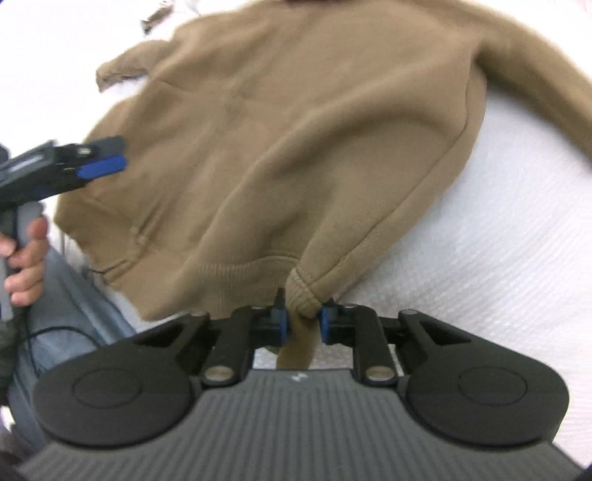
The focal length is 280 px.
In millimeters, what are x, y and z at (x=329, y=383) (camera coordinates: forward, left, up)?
(55, -6, -34)

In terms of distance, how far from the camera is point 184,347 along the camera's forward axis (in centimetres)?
6.6

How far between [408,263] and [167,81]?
0.347 m

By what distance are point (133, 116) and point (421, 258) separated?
35.7cm

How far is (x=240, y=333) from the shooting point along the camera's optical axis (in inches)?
3.08

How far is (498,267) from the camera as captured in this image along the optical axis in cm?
16.9

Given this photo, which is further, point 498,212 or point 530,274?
point 498,212

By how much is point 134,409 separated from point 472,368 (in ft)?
0.257

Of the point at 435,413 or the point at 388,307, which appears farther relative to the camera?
the point at 388,307

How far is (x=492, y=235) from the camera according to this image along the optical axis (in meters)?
0.178

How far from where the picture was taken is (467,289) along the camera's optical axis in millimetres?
172

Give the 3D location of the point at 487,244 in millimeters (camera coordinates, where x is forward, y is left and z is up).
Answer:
(177, -143, -10)

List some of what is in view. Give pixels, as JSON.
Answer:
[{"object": "hoodie", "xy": [296, 129]}]

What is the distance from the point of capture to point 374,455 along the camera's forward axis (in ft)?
0.113

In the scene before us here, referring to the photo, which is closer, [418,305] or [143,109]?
[418,305]

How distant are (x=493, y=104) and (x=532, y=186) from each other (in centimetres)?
9.6

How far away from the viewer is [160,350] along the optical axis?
2.42 inches

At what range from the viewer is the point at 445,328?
8.0cm
